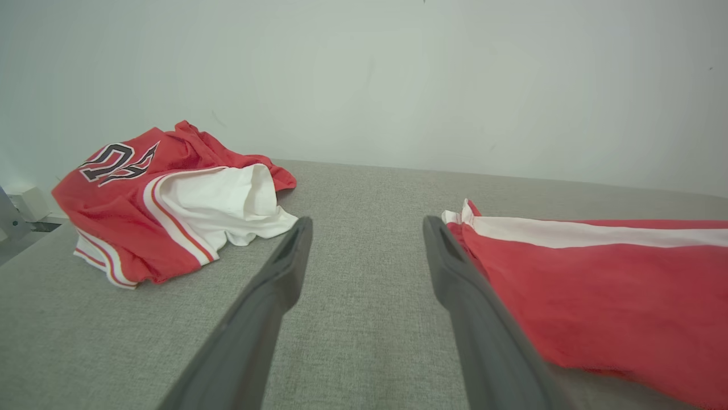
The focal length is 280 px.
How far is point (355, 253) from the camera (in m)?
0.250
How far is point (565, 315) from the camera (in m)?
0.178
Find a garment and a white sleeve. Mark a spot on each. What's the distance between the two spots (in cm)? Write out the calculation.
Garment: pixel (165, 197), depth ≈ 22.8 cm
White sleeve: pixel (218, 198), depth ≈ 23.2 cm
Offset in the image plane ≈ 4.4 cm
Depth offset = 23.2 - 22.8 = 0.4 cm
Total distance = √(offset in the image plane² + depth offset²) = √(4.4² + 0.4²) = 4.4 cm
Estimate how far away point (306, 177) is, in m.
0.380
